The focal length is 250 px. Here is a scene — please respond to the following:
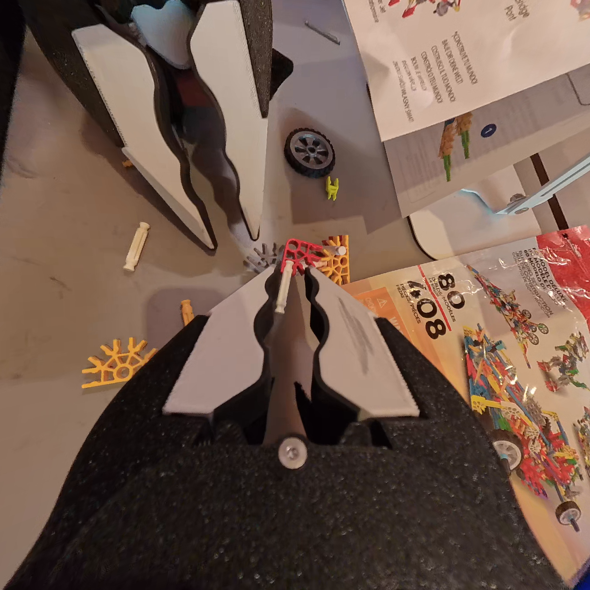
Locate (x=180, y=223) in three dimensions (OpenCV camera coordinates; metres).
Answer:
(-0.080, -0.050, 0.174)

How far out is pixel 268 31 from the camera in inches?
4.25

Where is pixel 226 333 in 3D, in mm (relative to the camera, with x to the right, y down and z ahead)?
(-24, 13, 87)

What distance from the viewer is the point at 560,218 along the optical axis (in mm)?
294

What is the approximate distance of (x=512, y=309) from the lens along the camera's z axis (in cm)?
22.8

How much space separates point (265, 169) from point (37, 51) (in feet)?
0.580

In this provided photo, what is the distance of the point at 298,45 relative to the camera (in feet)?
0.828

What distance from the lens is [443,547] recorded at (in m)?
0.040

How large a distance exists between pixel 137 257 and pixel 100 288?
1.10 inches

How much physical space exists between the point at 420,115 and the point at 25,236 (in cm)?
21.7

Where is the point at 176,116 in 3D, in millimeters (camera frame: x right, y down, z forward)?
(-91, -137, 191)

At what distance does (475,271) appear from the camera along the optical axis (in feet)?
0.756

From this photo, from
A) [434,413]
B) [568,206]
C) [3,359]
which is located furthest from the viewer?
[568,206]

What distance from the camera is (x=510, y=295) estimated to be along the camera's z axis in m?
0.234

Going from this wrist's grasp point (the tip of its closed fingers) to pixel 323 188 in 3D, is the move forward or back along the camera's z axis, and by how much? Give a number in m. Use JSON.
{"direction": "forward", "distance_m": 0.062}

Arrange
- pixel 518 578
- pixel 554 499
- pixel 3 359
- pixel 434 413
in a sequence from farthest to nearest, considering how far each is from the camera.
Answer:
pixel 554 499
pixel 3 359
pixel 434 413
pixel 518 578

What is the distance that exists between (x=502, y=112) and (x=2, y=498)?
315 mm

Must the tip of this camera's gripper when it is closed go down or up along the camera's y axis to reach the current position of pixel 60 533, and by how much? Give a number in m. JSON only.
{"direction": "down", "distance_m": 0.057}

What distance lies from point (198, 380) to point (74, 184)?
6.93 inches

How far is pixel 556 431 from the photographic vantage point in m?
0.201

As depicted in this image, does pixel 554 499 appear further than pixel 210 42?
Yes

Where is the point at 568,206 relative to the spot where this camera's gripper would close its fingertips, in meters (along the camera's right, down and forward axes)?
(0.335, -0.094, 0.152)

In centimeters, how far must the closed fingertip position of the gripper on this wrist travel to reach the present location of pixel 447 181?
10.9

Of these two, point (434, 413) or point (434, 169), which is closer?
point (434, 413)

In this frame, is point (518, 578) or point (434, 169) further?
point (434, 169)

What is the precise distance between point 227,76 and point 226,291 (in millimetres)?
114

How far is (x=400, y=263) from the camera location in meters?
0.215
